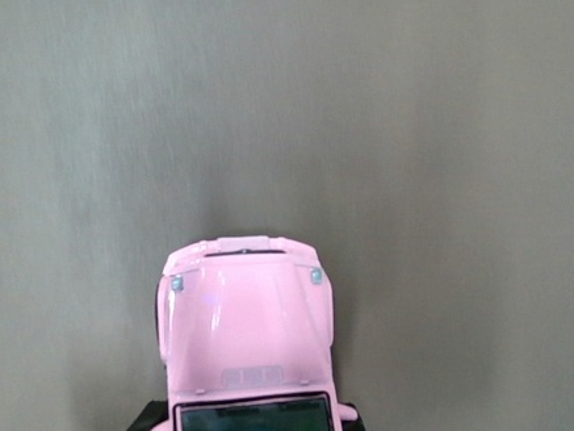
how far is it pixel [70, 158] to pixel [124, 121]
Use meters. It comes to 0.021 meters.
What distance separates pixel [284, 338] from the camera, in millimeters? Roughly 143 millimeters from the viewpoint.
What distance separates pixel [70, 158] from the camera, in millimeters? Roughly 162 millimeters from the viewpoint.
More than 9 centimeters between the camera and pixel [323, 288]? yes
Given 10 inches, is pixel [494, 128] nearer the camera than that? yes
